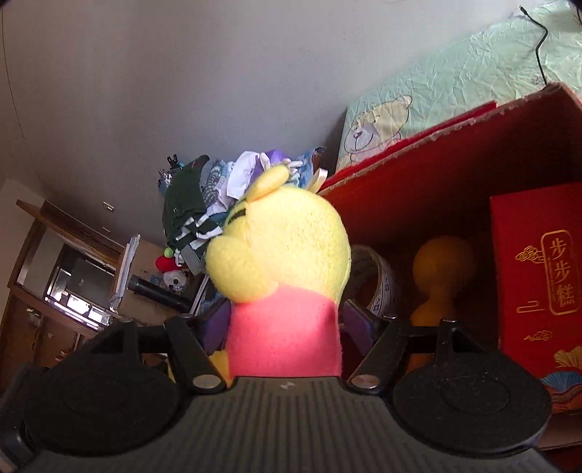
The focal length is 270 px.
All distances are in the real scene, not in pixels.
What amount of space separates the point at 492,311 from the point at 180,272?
95.3cm

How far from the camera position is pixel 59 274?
304.3cm

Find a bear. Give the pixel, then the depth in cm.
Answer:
(378,123), 42.5 cm

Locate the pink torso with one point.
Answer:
[284, 335]

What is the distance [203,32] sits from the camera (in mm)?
452

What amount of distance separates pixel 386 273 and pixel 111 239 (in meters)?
2.488

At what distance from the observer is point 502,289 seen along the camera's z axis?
106 millimetres

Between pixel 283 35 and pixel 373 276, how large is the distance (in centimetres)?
49.5

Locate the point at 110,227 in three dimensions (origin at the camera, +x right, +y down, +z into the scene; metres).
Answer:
(-1.399, -0.067, 1.798)

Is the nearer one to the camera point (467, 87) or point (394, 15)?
point (467, 87)

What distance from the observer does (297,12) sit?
389 mm

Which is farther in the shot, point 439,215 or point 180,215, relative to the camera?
point 180,215

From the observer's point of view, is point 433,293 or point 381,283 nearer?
point 433,293

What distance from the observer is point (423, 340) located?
7.6 centimetres

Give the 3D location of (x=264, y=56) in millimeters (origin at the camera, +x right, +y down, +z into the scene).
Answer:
(-51, -392, 495)

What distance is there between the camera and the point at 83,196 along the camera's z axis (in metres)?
1.392

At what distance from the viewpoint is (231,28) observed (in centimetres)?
44.0

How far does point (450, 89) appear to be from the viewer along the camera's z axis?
1.037ft

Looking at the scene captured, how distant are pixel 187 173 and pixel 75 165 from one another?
3.120ft
